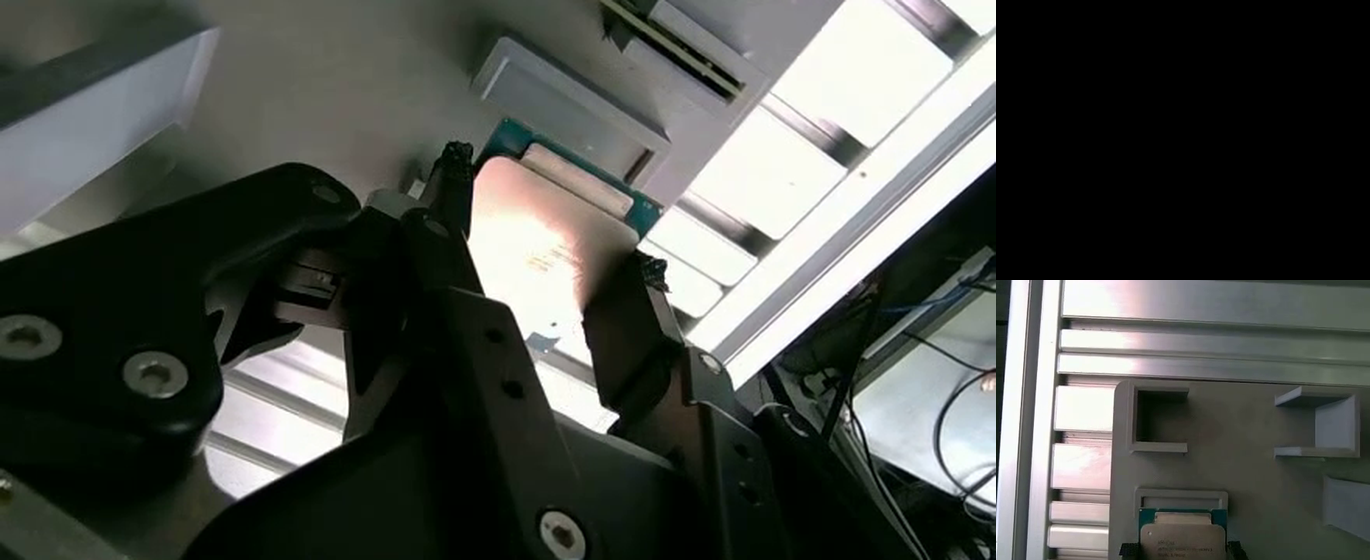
Prompt: From the camera, how far is the point at column 1107, row 291?
(1) 926 millimetres
(2) 449 millimetres
(3) 217 millimetres
(4) 105 millimetres
Response: (3)

Prompt: What's the distance to the point at column 1241, row 290 from the camera position?
(1) 112 millimetres
(2) 223 millimetres
(3) 445 millimetres
Response: (2)

Prompt: The grey fixture plate at column 1266, row 485 — depth?
(1) 952 millimetres
(2) 342 millimetres
(3) 570 millimetres
(4) 205 millimetres
Response: (4)

Prompt: How far from the camera would you say the point at column 1071, row 315 is?
(1) 214 millimetres
(2) 147 millimetres
Response: (1)

Prompt: Measure how far the grey fixture plate at column 1266, row 485 and the point at column 1002, row 519 are from each other.
(1) 180 millimetres
(2) 117 millimetres
Response: (1)

